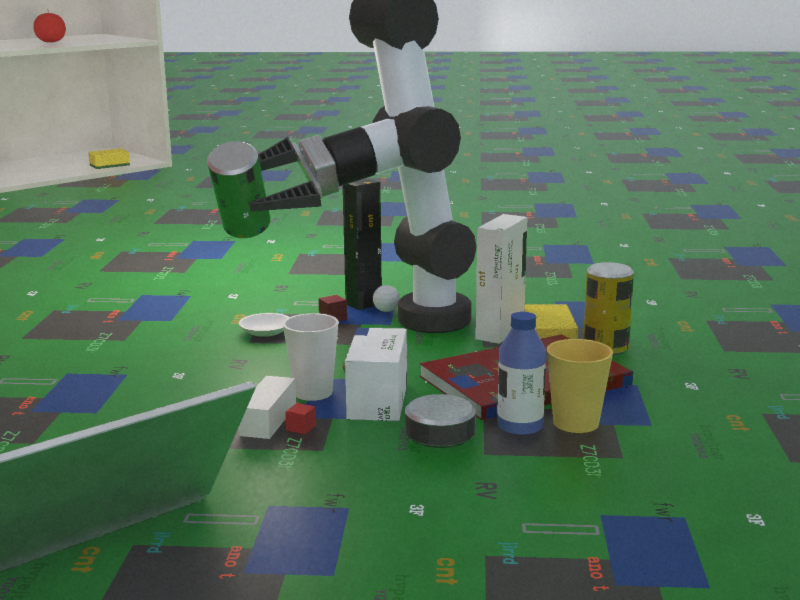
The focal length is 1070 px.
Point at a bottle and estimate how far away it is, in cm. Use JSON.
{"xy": [521, 377], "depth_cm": 126.7}
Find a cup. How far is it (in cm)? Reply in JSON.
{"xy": [311, 353], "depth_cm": 136.1}
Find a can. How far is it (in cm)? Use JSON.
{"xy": [609, 305], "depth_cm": 150.5}
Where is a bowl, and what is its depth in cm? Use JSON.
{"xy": [263, 324], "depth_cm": 165.5}
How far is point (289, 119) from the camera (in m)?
3.599
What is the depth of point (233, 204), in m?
1.404
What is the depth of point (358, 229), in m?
1.687
